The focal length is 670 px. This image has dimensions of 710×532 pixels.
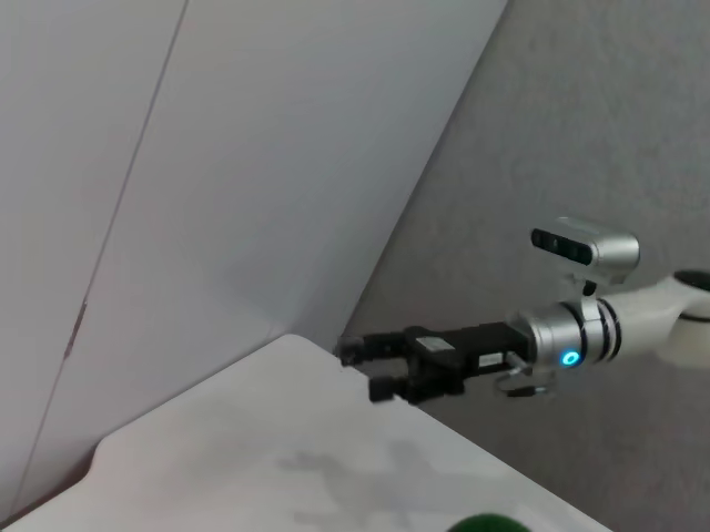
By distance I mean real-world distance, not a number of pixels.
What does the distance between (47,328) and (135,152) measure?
4.89 inches

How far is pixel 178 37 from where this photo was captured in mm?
394

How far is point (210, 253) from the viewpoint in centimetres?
57.5

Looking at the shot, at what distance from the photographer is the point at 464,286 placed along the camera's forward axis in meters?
1.157

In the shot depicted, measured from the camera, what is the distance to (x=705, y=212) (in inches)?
39.68

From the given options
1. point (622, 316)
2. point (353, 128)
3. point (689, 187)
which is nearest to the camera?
point (622, 316)

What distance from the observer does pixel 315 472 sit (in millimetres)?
656

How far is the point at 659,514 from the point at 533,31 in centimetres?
79.0

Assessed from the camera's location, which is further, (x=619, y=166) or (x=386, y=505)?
(x=619, y=166)

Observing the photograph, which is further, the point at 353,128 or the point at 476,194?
the point at 476,194

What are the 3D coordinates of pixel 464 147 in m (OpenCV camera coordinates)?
(0.191, -0.199, 1.111)

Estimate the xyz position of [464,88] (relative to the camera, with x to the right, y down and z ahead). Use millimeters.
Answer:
(186, -289, 1083)

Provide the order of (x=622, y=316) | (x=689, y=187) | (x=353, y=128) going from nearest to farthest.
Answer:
1. (x=622, y=316)
2. (x=353, y=128)
3. (x=689, y=187)

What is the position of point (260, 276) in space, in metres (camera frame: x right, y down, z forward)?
(-0.092, 0.008, 0.708)

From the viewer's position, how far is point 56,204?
0.375 metres

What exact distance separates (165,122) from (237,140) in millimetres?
99

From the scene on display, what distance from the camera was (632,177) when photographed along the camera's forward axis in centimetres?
103.2

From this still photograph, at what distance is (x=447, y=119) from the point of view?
43.24 inches

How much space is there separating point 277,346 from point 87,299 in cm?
42.2

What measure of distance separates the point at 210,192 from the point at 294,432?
0.968 ft

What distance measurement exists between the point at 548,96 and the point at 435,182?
0.721 ft

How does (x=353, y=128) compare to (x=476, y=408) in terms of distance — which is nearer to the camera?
(x=353, y=128)

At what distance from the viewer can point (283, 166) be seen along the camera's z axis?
617mm
